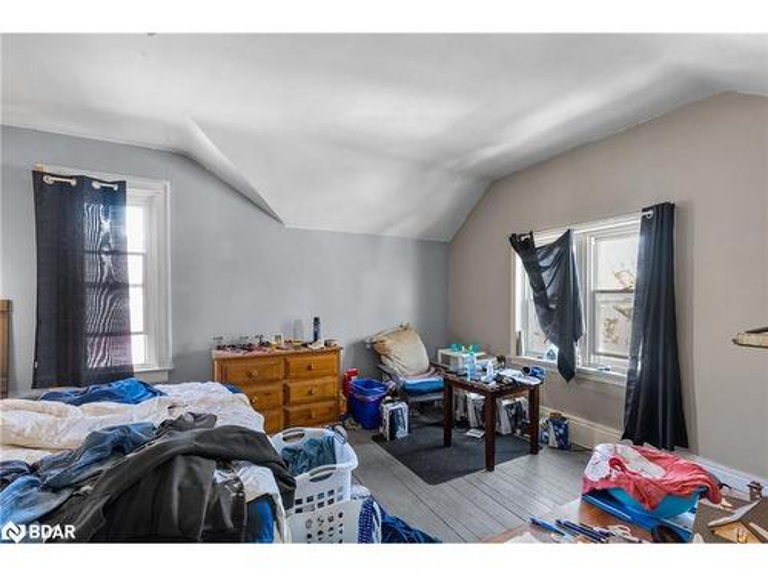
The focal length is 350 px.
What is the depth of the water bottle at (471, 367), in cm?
284.5
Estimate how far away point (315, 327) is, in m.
3.502
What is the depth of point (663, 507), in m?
1.071
